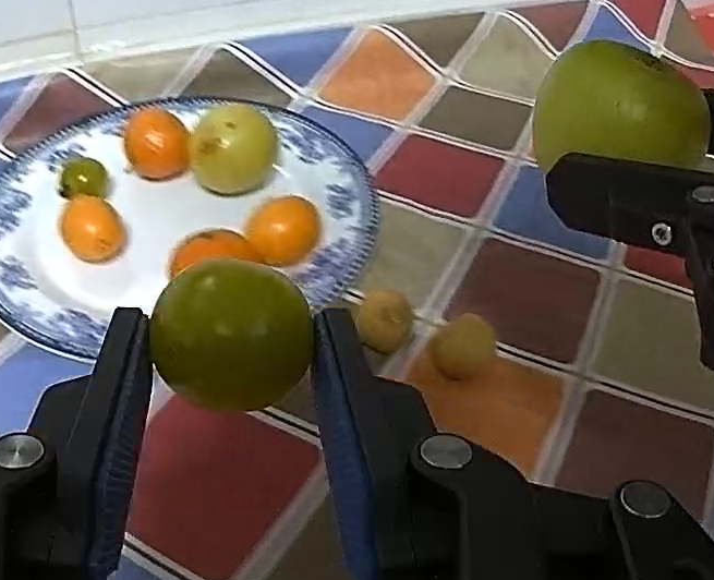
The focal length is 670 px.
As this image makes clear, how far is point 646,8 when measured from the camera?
0.530m

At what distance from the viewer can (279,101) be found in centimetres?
43.5

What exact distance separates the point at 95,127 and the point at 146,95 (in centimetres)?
4.2

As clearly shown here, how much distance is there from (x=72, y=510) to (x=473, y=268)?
0.914ft

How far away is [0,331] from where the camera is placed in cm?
28.1

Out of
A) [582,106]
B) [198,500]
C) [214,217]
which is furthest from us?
[214,217]

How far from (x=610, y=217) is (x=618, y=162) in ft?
0.041

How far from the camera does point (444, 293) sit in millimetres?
319

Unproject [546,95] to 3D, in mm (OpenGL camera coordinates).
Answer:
(52, 49, -168)

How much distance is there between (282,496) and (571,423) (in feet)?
0.393

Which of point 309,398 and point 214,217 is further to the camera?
point 214,217

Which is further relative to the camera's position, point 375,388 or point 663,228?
point 663,228

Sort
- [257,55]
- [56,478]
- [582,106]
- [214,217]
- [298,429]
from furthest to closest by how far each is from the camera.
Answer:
[257,55] > [214,217] > [298,429] > [582,106] > [56,478]

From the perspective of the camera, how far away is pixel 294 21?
44.0cm

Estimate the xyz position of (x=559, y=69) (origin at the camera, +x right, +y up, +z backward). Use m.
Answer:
(0.056, 0.055, -0.165)

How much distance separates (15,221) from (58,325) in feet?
0.290

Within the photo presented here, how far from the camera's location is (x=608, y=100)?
0.502ft

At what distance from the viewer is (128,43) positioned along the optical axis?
40.7 centimetres

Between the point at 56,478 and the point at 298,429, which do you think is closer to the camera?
the point at 56,478

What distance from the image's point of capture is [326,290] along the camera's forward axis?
0.985 ft

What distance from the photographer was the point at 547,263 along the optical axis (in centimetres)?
33.6

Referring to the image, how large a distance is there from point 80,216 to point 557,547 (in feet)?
0.935

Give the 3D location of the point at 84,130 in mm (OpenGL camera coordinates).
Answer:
(-170, 97, -385)
